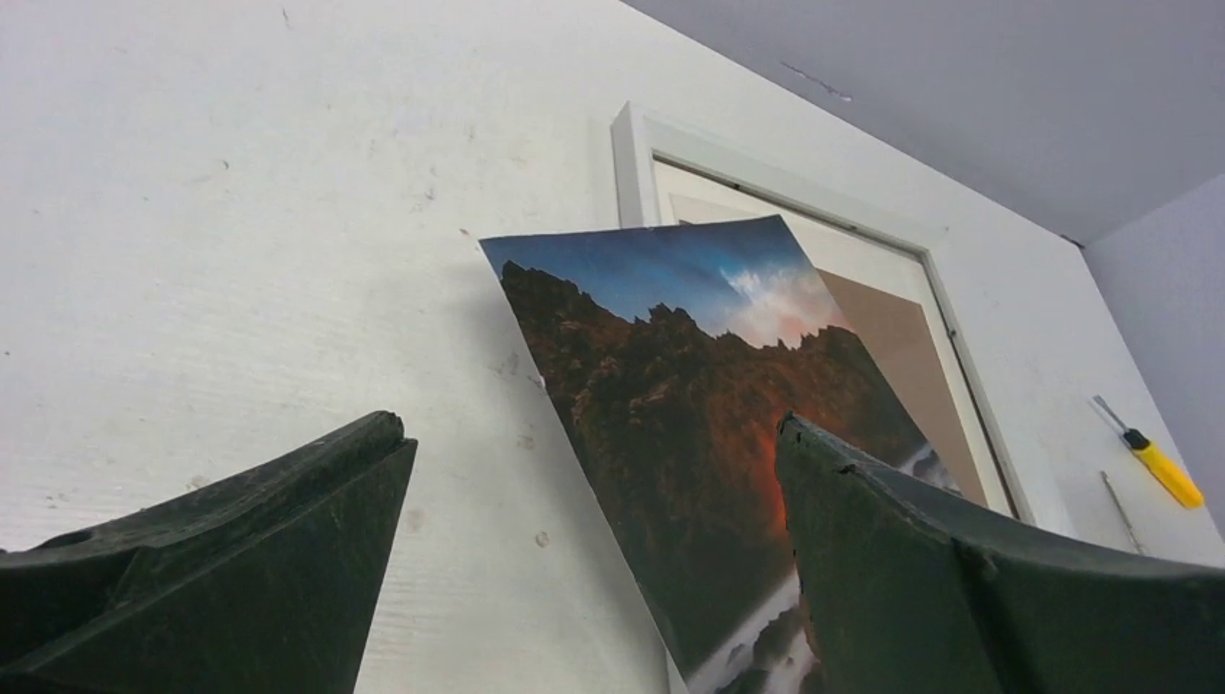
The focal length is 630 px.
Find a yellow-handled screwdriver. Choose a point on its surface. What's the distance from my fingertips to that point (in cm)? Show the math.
Where the fingertips would meet: at (587, 426), depth ≈ 14.9 cm
Yellow-handled screwdriver: at (1163, 469), depth ≈ 60.3 cm
Forward = object depth - fingertip depth = 60.3 - 14.9 = 45.4 cm
Right of the fingertips ≈ 54.7 cm
Down from the fingertips ≈ 9.4 cm
Total distance = √(forward² + right² + down²) = √(45.4² + 54.7² + 9.4²) = 71.7 cm
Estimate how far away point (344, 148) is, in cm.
32.8
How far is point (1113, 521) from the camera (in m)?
0.53
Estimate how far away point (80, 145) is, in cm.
26.4
